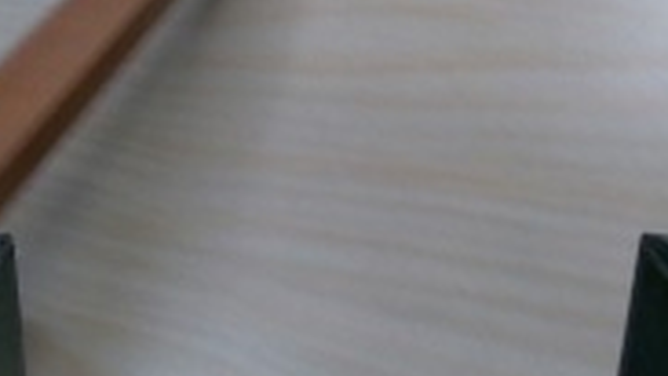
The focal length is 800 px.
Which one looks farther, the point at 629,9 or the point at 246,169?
the point at 629,9

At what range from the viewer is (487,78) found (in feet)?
0.66

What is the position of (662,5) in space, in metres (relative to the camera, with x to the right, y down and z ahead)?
(0.082, -0.046, 0.212)

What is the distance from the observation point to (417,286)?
0.545 ft

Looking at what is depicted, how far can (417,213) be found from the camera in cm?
17.7

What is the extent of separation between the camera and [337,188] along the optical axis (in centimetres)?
18.2

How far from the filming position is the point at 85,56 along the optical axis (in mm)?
163

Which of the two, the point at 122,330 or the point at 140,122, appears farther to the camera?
the point at 140,122

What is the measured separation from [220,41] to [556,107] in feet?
0.28

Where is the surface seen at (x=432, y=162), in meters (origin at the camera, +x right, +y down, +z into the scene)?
(0.022, -0.006, 0.185)

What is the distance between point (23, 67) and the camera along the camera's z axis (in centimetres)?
16.1

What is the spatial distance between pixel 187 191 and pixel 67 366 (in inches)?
1.92

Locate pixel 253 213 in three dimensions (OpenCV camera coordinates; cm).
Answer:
(-1.8, 0.6, 17.8)

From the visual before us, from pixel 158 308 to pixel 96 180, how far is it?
40 mm

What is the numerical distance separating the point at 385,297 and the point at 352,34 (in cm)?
7.8

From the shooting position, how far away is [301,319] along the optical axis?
162 millimetres

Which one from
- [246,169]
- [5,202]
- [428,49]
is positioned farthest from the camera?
[428,49]

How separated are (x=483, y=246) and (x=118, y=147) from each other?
3.52 inches

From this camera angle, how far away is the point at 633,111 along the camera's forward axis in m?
0.19

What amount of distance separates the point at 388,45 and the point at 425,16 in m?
0.01

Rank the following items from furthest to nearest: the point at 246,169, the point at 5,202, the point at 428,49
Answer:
the point at 428,49
the point at 246,169
the point at 5,202

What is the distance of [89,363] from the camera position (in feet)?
0.52
